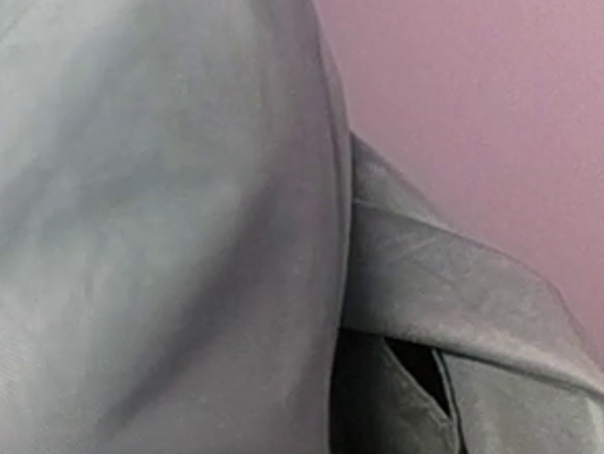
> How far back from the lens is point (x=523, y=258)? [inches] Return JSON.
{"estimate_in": 21.4}
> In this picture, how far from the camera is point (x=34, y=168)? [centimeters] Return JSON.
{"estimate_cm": 6.1}
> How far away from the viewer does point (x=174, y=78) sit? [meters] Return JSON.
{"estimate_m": 0.068}
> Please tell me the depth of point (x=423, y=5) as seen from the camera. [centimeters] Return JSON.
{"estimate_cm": 53.1}
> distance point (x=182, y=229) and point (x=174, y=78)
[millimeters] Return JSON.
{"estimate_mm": 15}
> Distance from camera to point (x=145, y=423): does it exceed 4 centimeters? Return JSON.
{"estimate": true}
